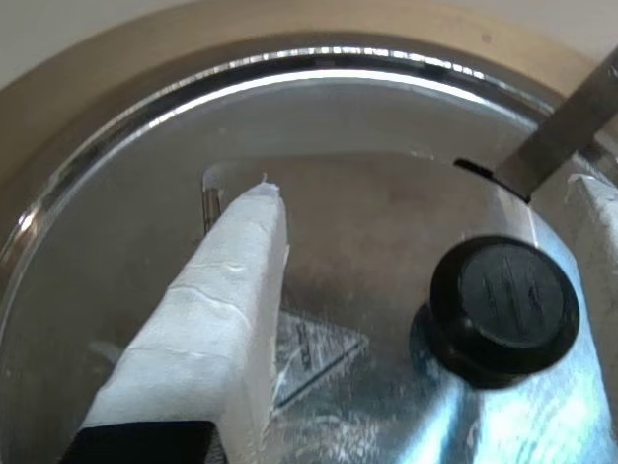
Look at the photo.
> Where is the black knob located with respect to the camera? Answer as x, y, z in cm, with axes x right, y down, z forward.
(3.6, 1.9, 17.7)
